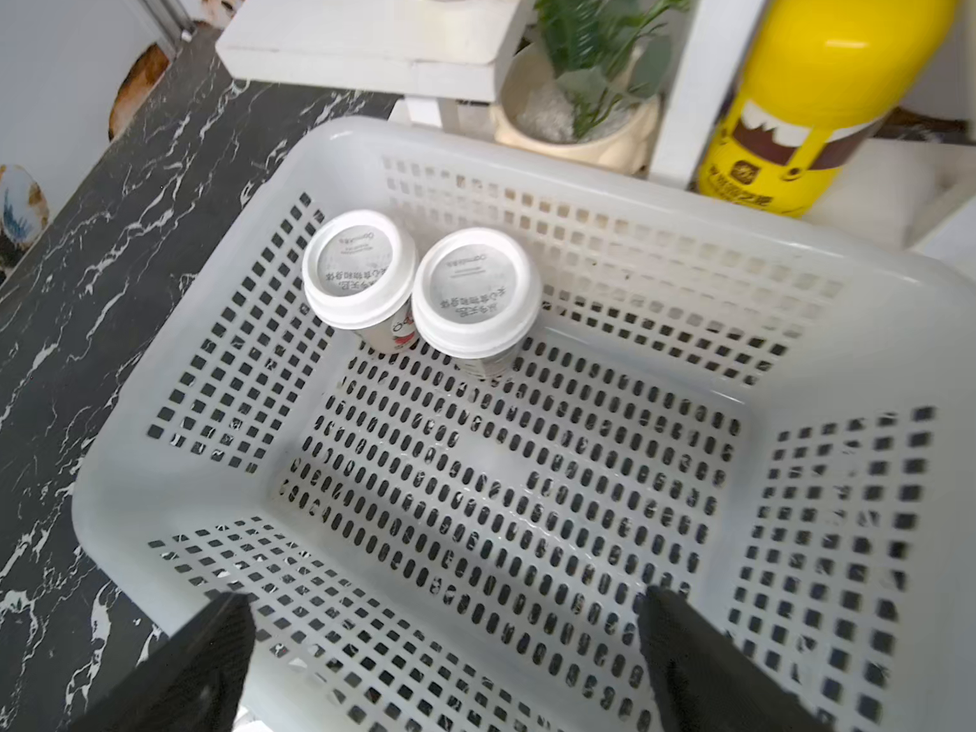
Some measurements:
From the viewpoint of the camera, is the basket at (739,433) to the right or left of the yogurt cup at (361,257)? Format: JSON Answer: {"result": "right"}
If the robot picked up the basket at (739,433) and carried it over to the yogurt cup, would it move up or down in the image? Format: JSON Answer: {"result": "up"}
